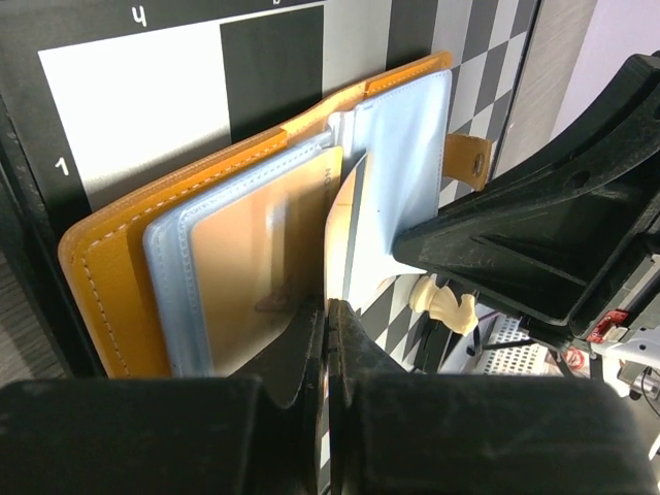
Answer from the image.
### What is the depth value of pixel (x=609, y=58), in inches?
About 23.7 inches.

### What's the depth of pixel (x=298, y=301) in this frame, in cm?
About 14.0 centimeters.

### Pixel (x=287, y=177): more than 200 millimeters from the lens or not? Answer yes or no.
No.

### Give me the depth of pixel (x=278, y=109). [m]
About 0.114 meters.

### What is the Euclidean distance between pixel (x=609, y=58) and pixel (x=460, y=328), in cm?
About 54.4 centimeters.

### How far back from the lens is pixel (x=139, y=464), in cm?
About 3.0 centimeters.

